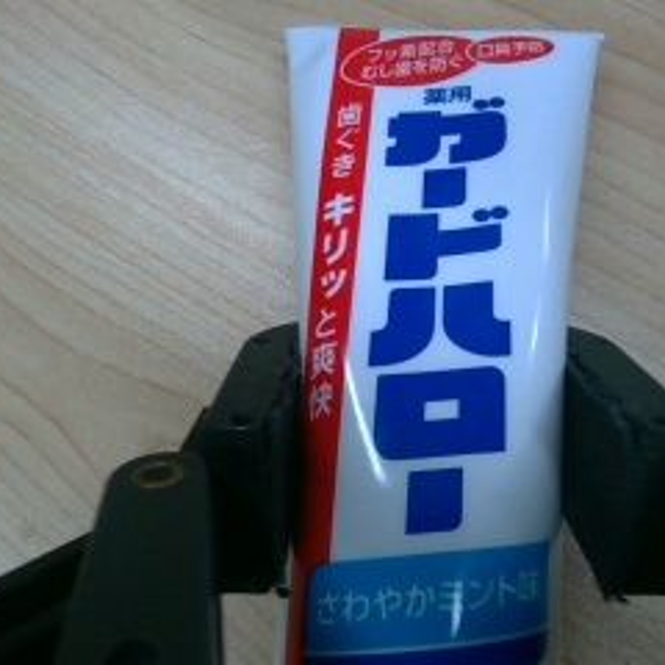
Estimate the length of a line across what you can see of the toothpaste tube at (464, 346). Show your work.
True size ≈ 3.4 cm
Edges: (302, 344), (565, 348)
Size in pixels = √((565 − 302)² + (348 − 344)²) = 263 px
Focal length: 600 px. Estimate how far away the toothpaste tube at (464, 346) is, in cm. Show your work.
Distance = focal length × true size ÷ size in pixels = 600 × 3.4 ÷ 263 = 7.8 cm
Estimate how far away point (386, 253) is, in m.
0.09
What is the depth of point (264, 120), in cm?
12.6
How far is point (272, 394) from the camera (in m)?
0.07
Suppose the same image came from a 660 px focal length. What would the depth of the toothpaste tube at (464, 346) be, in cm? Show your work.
Distance = focal length × true size ÷ size in pixels = 660 × 3.4 ÷ 263 = 8.5 cm
